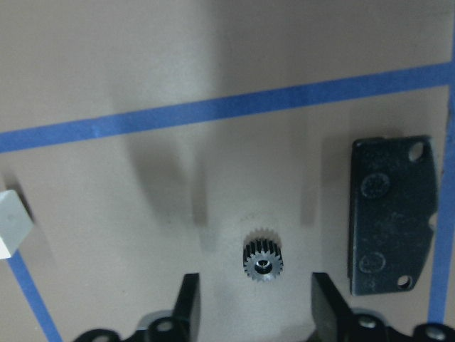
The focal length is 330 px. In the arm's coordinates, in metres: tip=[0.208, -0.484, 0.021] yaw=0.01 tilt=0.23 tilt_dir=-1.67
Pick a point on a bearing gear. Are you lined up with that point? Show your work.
Bearing gear: pixel (263, 258)
Going straight down, the gripper lands at: (253, 265)
Offset right in the image ≈ 0.006 m
Offset up in the image ≈ 0.005 m
Image right, in the arm's axes = (cos(yaw), sin(yaw)) = (cos(0.01), sin(0.01)) = (1.000, 0.010)
Image up, in the arm's axes = (-sin(yaw), cos(yaw)) = (-0.010, 1.000)
Move = offset right × image right + offset up × image up = 0.006 × (1.000, 0.010) + 0.005 × (-0.010, 1.000) = (0.006, 0.005) m
Goal = tip + move = (0.208, -0.484) + (0.006, 0.005) = (0.214, -0.479) m
Length of the move = √(0.006² + 0.005²) = 0.008 m
Lined up (within 0.02 m)? 0.008 < 0.02, so yes
